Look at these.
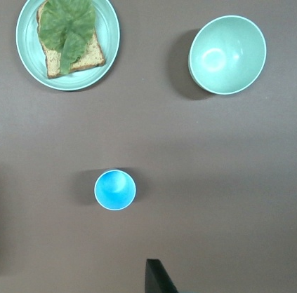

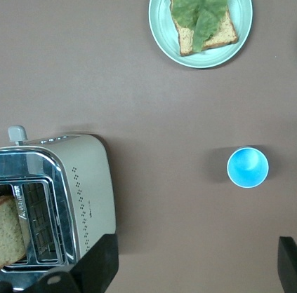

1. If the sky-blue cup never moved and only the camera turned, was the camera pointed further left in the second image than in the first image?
Yes.
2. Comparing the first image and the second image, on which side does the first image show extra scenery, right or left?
Right.
